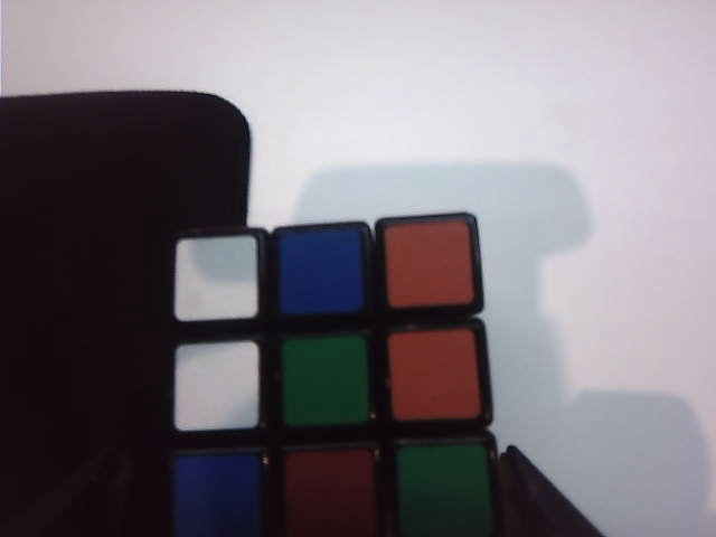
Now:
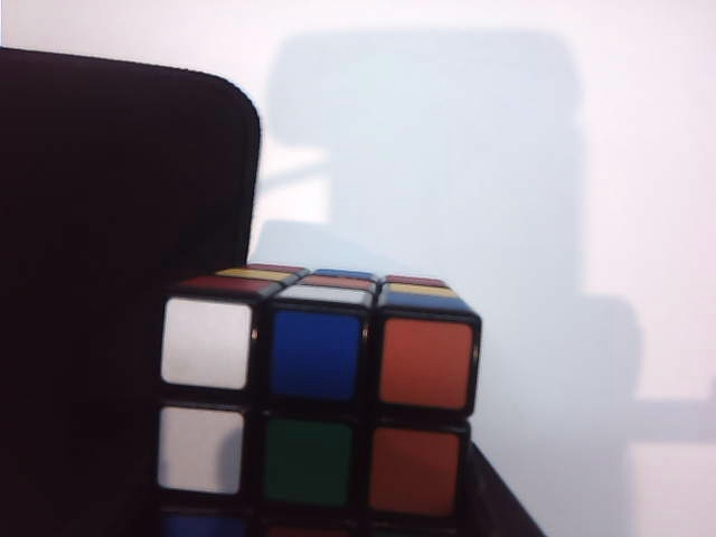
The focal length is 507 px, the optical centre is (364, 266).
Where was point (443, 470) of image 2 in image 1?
[459, 367]
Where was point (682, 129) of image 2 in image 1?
[651, 85]
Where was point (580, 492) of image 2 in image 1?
[630, 464]
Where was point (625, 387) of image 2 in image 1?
[654, 341]
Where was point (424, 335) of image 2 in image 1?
[420, 233]
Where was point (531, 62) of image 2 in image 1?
[498, 48]
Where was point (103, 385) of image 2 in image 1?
[119, 401]
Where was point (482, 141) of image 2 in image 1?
[464, 121]
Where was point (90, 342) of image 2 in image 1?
[105, 358]
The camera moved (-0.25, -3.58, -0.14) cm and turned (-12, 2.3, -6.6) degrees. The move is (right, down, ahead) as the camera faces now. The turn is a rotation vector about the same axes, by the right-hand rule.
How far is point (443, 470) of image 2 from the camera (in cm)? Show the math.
Same point in image 1: (459, 367)
Lens distortion: small
Without the rotation = (459, 367) rotated by (12, -2.3, 6.6) degrees = (430, 268)
Parallax in y = 268 - 470 = -202 px
Pixels from centre = 268 - 266 = 2 px
Depth = (focal length * move down - pixels from centre * move ahead) / parallax = (507 * (-3.58) - 2 * (-0.14)) / (-202) = (-1815.06 - (-0.28)) / (-202) = -1814.78 / (-202) = 9.0 cm
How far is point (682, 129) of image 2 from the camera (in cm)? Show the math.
Same point in image 1: (651, 85)
Lens distortion: small
Without the rotation = (651, 85) rotated by (12, -2.3, 6.6) degrees = (677, -3)
Parallax in y = -3 - 129 = -132 px
Pixels from centre = -3 - 266 = -269 px
Depth = (focal length * move down - pixels from centre * move ahead) / parallax = (507 * (-3.58) - (-269) * (-0.14)) / (-132) = (-1815.06 - 37.66) / (-132) = -1852.72 / (-132) = 14.0 cm
